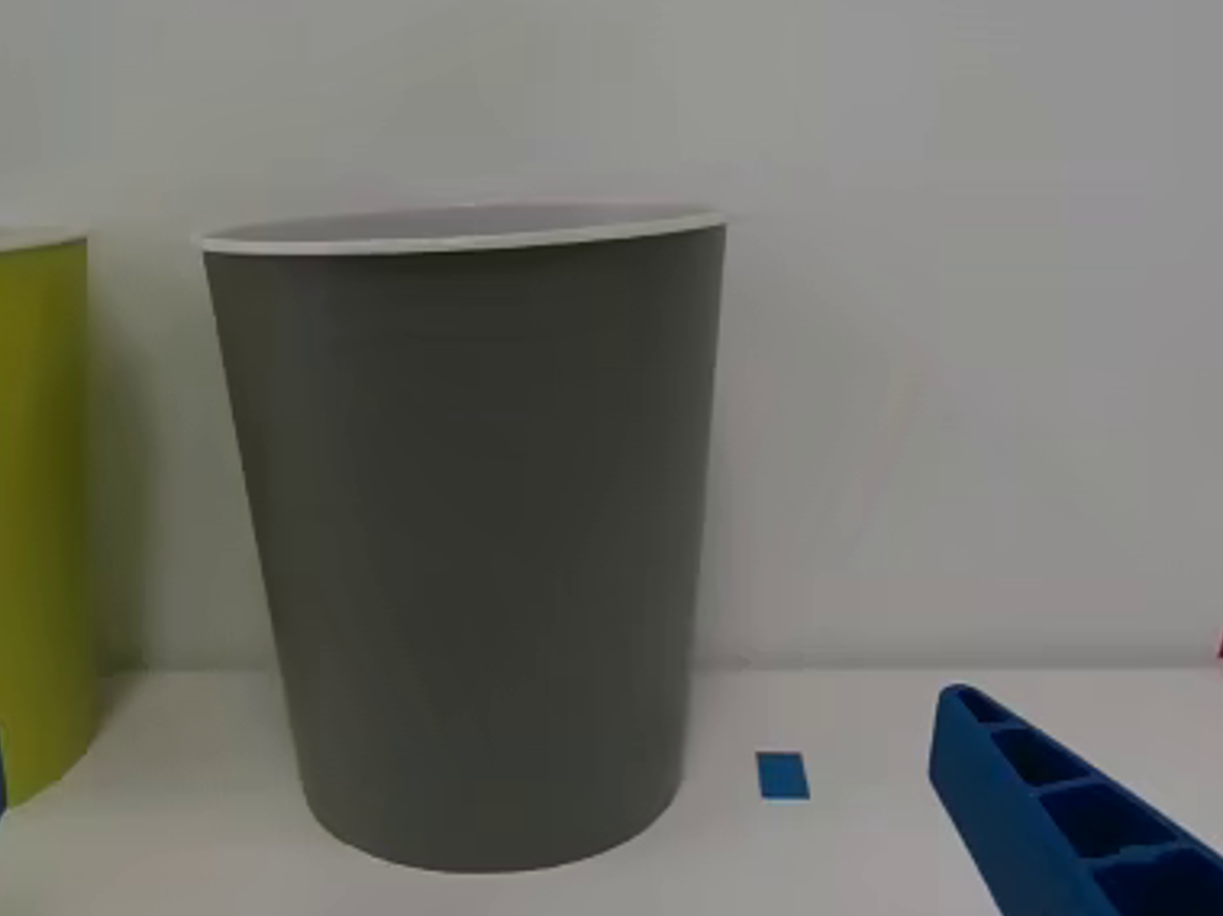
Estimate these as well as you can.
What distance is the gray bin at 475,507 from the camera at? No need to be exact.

0.42 m.

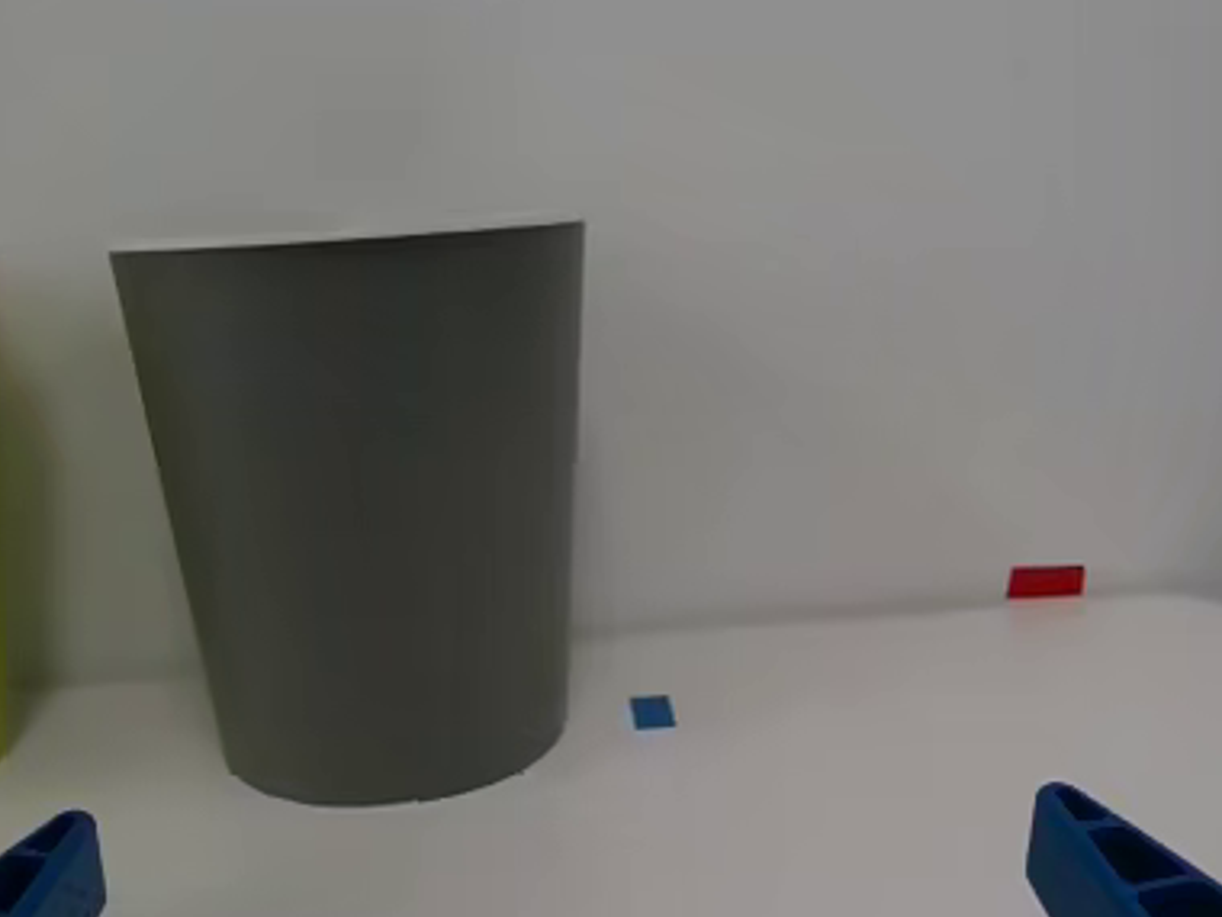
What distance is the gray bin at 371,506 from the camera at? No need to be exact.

0.48 m.

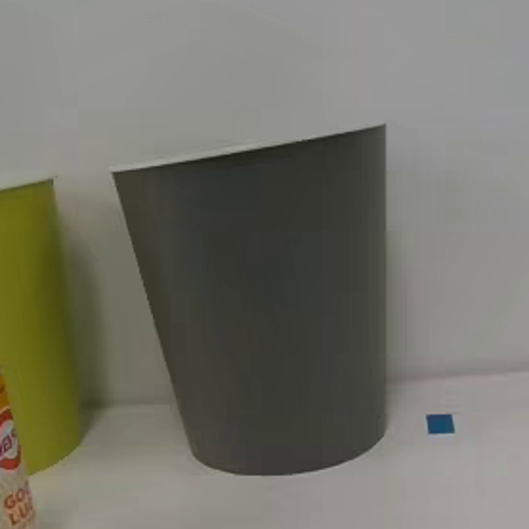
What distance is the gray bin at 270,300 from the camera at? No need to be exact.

0.49 m.

